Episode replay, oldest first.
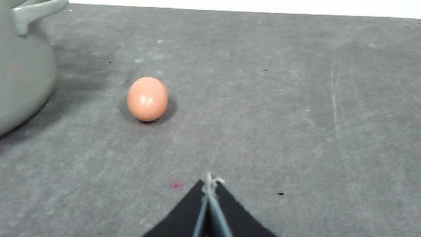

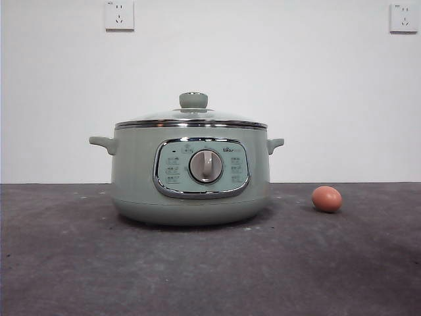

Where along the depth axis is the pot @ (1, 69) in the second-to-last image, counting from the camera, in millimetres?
Approx. 295 mm

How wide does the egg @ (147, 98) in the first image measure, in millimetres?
Approx. 43 mm

